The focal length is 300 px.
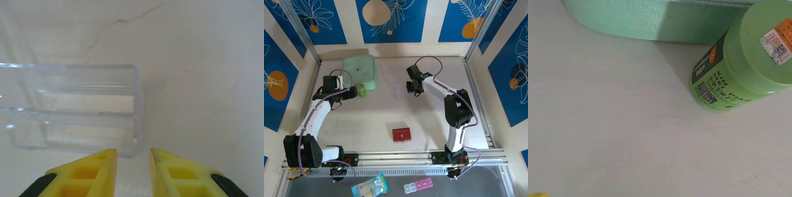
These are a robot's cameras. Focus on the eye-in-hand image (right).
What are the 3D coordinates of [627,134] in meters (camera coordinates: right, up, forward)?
(-0.025, -0.028, 0.238)

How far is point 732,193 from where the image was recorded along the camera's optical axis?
0.793 ft

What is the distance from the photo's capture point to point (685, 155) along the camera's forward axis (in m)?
0.241

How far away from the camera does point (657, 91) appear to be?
0.811 ft

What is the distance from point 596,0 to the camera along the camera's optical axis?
193 mm

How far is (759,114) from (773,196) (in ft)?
0.230

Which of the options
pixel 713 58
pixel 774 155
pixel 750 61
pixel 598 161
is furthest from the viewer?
pixel 774 155

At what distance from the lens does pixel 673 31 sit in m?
0.229

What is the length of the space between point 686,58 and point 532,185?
149 millimetres

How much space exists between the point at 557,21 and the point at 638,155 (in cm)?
12.3

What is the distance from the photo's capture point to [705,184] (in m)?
0.240

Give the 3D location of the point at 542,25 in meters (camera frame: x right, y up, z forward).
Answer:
(-0.090, 0.056, 0.244)

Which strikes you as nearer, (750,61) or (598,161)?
(750,61)

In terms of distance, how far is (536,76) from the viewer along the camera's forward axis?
0.775 ft

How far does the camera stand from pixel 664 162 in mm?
238

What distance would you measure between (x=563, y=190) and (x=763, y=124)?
6.58 inches

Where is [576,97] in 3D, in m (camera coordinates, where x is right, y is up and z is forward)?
(-0.063, 0.001, 0.238)

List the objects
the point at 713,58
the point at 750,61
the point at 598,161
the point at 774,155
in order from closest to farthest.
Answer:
the point at 750,61 → the point at 713,58 → the point at 598,161 → the point at 774,155

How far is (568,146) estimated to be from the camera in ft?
0.756

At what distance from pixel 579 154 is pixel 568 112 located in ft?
0.107

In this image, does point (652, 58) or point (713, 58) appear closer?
point (713, 58)

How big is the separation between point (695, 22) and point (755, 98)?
0.224 ft
